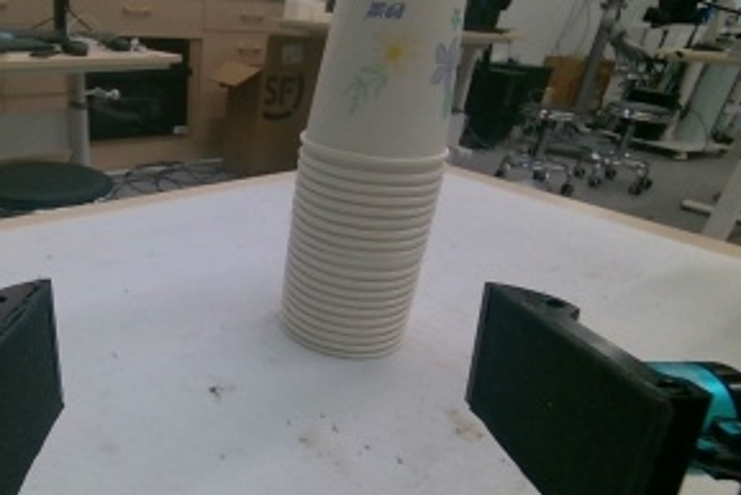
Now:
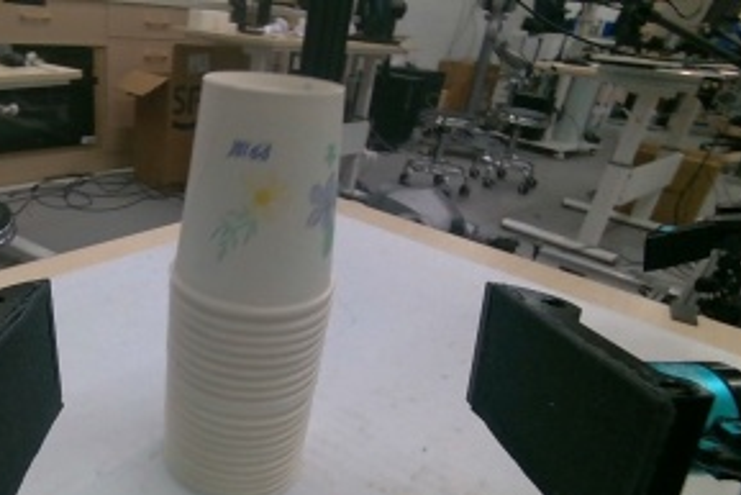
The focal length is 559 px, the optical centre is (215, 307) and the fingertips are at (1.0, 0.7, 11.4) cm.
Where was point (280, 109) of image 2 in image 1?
out of view
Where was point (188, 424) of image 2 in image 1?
[307, 279]
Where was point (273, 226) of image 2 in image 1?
[400, 81]
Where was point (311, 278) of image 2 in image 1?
[430, 134]
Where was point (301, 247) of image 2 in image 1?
[424, 102]
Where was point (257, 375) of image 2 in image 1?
[376, 226]
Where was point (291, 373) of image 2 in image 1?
[406, 227]
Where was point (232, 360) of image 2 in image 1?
[354, 209]
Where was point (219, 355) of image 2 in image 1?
[343, 206]
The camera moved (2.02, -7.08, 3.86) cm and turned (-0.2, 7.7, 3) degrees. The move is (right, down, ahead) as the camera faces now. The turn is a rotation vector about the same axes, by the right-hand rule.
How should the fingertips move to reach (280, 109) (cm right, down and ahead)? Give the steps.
In image 1: out of view, so can't triangulate
Depth ≈ 18.8 cm
Right of the camera = (x - centre x) * depth / focal length = (280 - 215) * 18.8 / 559 = 2.2 cm
Down from the camera = (y - centre y) * depth / focal length = (109 - 307) * 18.8 / 559 = -6.7 cm
From the fingertips = (right, down, depth) - fingertips = (2.2, -6.7, 18.8) - (1.0, 0.7, 11.4) = (1.2, -7.4, 7.4) cm
Would the fingertips close on that exact spot? no
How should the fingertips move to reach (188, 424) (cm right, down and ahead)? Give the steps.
In image 1: (307, 279)
Lens distortion: small
Without the rotation = (307, 279) rotated by (0.2, -7.7, -3) degrees = (229, 275)
Parallax in y = 275 - 424 = -149 px
Pixels from centre = 275 - 307 = -32 px
Depth = (focal length * move down - pixels from centre * move ahead) / parallax = (559 * (-7.08) - (-32) * 3.86) / (-149) = (-3957.72 - (-123.52)) / (-149) = -3834.2 / (-149) = 25.7 cm
Right of the camera = (x - centre x) * depth / focal length = (188 - 215) * 25.7 / 559 = -1.2 cm
Down from the camera = (y - centre y) * depth / focal length = (424 - 307) * 25.7 / 559 = 5.4 cm
From the fingertips = (right, down, depth) - fingertips = (-1.2, 5.4, 25.7) - (1.0, 0.7, 11.4) = (-2.2, 4.7, 14.3) cm
Would the fingertips close on that exact spot? no
